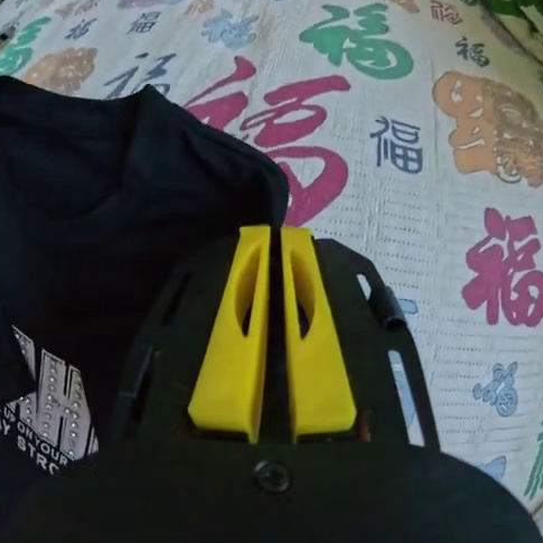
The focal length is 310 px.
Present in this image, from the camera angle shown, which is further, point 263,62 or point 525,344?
point 263,62

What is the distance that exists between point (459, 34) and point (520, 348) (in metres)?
0.43

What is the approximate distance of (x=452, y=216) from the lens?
0.909 ft

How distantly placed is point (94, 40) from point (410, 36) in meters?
0.48

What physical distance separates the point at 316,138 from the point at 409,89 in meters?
0.14

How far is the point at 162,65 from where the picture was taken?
33.0 cm

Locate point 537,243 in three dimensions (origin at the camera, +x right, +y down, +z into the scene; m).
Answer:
(0.291, -0.022, 0.268)

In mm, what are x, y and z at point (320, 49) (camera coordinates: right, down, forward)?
(60, -271, 322)

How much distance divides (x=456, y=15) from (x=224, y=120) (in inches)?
16.42

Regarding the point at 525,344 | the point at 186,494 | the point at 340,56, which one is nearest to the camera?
the point at 186,494

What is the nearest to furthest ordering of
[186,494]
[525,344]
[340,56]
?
[186,494] → [525,344] → [340,56]

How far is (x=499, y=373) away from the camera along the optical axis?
247 millimetres

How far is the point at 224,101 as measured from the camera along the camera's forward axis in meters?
0.31

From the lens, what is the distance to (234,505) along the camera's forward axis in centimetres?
4.5

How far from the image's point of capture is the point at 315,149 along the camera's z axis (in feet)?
0.97

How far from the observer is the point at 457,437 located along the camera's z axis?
0.24m

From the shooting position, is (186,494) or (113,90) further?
(113,90)

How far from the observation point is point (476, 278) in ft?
0.87

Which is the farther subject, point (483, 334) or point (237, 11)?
point (237, 11)

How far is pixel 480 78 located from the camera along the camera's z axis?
310mm

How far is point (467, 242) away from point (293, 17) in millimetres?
363

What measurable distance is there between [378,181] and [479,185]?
0.389 ft

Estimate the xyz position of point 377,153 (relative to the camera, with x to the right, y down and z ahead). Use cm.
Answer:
(10.9, -11.8, 29.2)
